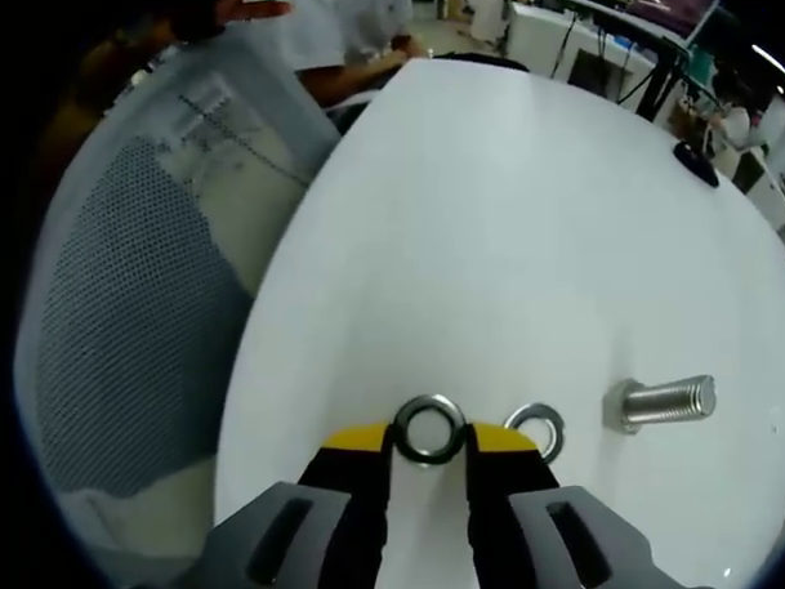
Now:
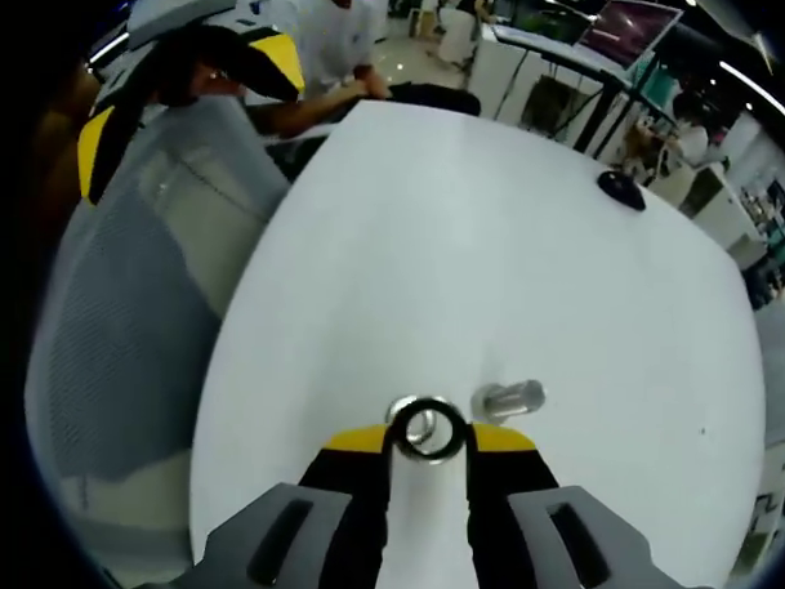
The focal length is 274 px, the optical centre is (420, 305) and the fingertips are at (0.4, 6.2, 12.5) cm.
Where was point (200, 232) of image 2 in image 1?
[233, 202]
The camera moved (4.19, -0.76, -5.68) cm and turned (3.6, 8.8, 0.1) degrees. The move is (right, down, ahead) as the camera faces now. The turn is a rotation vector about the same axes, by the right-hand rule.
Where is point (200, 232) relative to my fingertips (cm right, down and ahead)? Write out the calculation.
Same point in image 1: (233, 202)
Lens distortion: too large to triangulate
Depth ≈ 19.7 cm
Right of the camera ≈ -21.7 cm
Down from the camera ≈ -7.1 cm
From the fingertips = (right, down, depth) − fingertips = (-21.7, -7.1, 19.7) − (0.4, 6.2, 12.5) = (-22.1, -13.3, 7.2) cm
Would closing now pinch that exact spot? no
